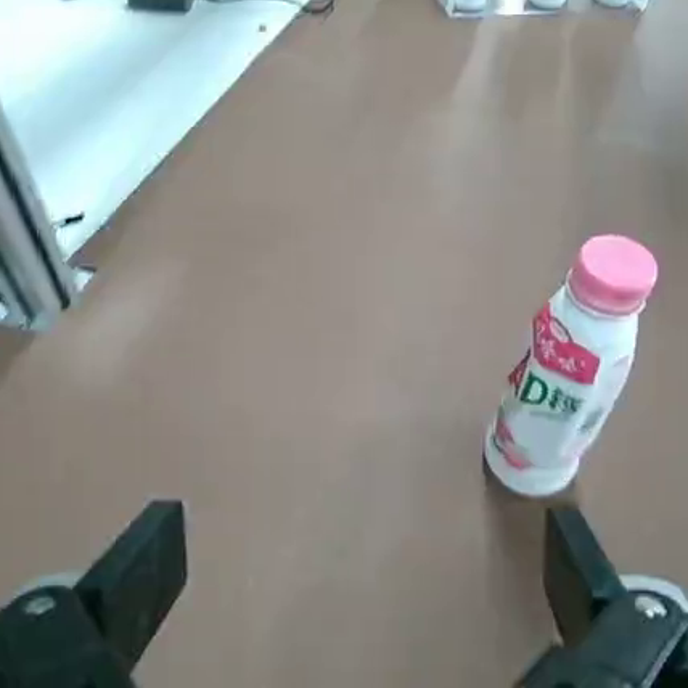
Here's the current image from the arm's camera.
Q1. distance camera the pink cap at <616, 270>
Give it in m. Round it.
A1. 0.30

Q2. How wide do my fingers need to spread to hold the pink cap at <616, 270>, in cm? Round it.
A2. 4

